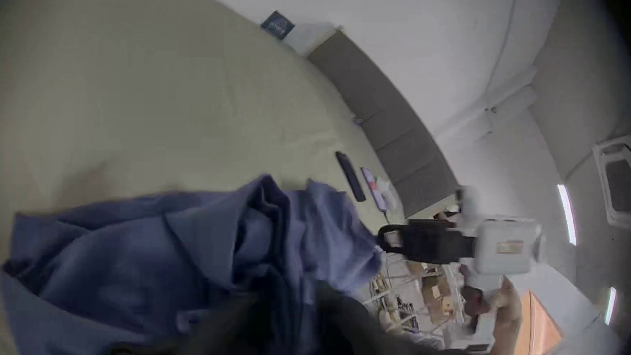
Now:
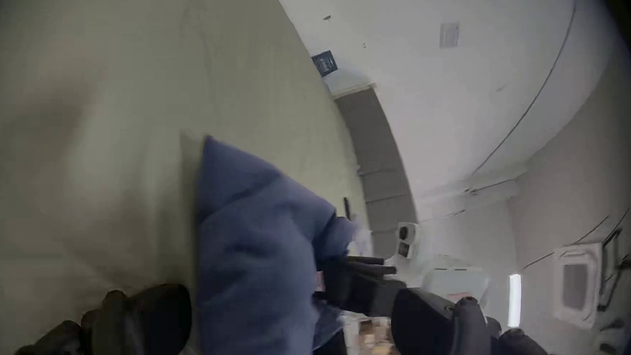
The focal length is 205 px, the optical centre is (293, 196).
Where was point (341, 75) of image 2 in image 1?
[302, 30]
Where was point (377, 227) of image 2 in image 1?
[396, 175]
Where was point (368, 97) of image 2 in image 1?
[340, 42]
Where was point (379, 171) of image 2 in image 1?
[378, 112]
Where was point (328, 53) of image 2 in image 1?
[276, 14]
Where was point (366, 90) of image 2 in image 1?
[334, 35]
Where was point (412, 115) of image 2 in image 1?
[398, 46]
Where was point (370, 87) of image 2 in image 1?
[337, 30]
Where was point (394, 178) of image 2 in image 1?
[397, 114]
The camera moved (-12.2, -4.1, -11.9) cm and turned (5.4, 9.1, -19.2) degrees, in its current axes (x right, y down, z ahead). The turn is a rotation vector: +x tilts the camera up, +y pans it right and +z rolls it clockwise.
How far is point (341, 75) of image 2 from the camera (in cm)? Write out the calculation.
In image 1: (302, 30)
Lens distortion: too large to triangulate
Estimated depth ≈ 122.3 cm
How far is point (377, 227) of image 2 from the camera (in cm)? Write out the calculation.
In image 1: (396, 175)
Lens distortion: too large to triangulate
Estimated depth ≈ 99.1 cm
